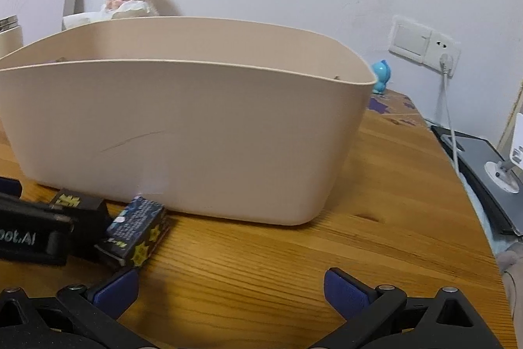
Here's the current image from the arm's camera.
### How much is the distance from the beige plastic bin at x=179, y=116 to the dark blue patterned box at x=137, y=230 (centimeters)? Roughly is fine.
7 cm.

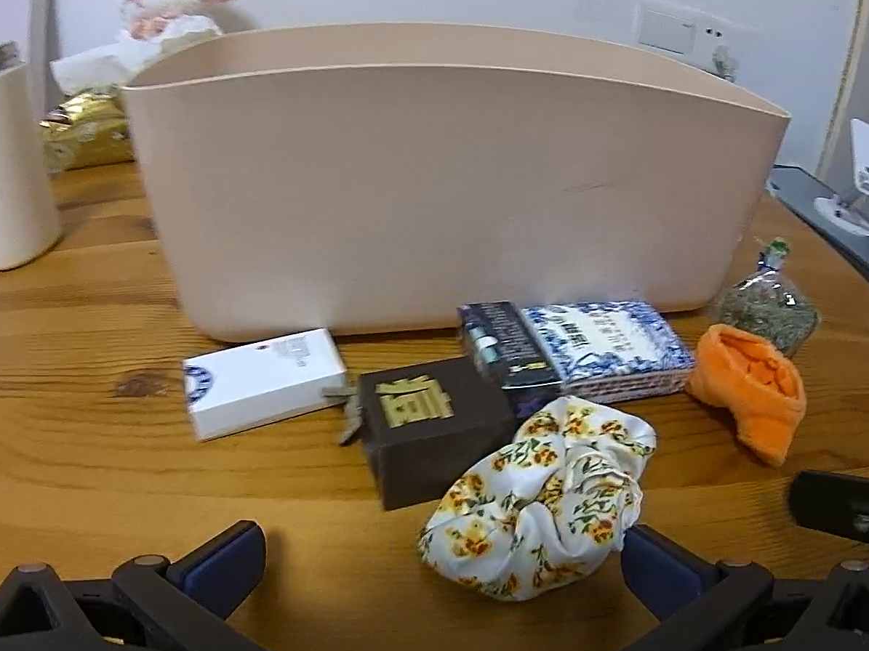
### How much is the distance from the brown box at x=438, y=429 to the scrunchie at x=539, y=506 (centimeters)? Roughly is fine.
4 cm.

